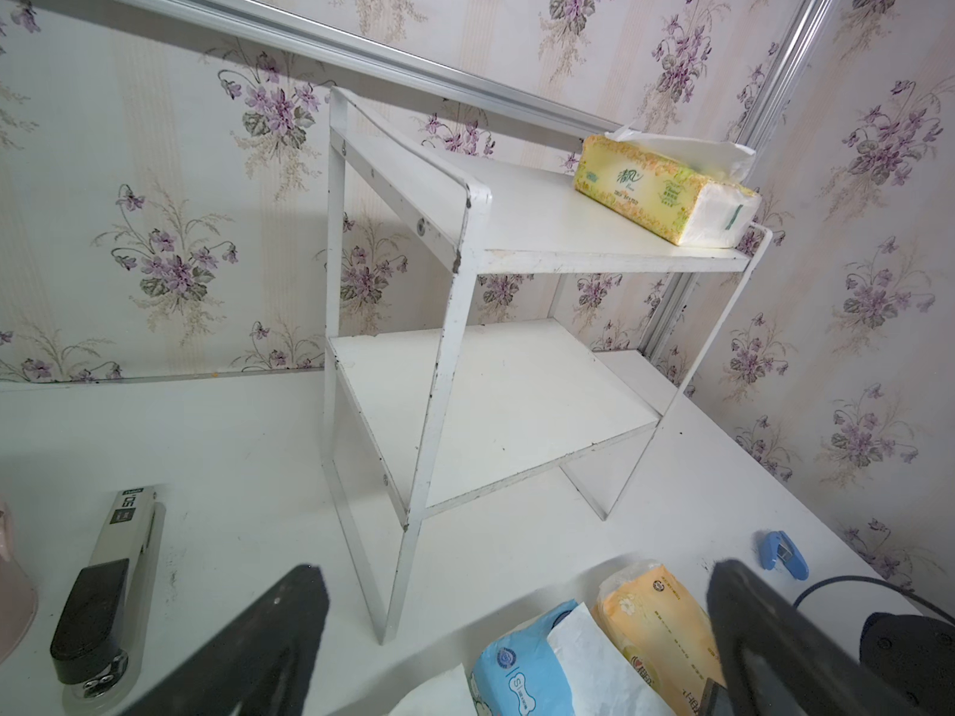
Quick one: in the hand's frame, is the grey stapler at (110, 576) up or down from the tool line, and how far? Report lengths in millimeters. 170 millimeters down
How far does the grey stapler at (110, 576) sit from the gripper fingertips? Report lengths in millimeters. roughly 356 millimeters
